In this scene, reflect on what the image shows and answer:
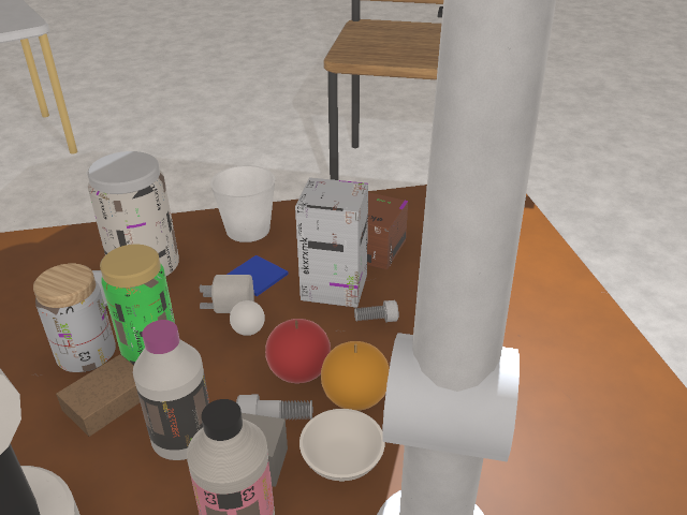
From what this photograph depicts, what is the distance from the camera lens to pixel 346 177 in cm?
233.1

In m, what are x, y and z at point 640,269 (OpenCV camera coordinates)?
(0.826, 0.034, 1.903)

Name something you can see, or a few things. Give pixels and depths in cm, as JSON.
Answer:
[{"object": "plug", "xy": [228, 292], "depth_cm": 79.3}, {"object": "jar", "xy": [74, 317], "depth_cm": 69.3}, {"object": "box", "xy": [332, 240], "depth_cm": 77.5}]

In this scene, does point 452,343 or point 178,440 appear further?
point 178,440

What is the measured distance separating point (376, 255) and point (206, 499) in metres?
0.422

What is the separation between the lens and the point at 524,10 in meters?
0.329

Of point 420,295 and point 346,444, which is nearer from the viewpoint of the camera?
point 420,295

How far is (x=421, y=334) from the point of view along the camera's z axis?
421 millimetres

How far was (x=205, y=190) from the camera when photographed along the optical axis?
2267mm

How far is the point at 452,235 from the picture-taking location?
14.99 inches

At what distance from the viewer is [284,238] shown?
94.6cm

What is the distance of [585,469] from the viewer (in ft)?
2.092

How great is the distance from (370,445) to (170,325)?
22.0cm

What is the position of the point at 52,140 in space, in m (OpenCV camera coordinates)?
(-1.097, -0.442, 2.574)

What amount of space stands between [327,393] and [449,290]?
0.315 metres

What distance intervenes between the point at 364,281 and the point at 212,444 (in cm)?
38.2

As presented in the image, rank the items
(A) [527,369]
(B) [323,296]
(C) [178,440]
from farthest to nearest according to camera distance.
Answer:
(B) [323,296]
(A) [527,369]
(C) [178,440]

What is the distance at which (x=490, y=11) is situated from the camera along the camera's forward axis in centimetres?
33.0
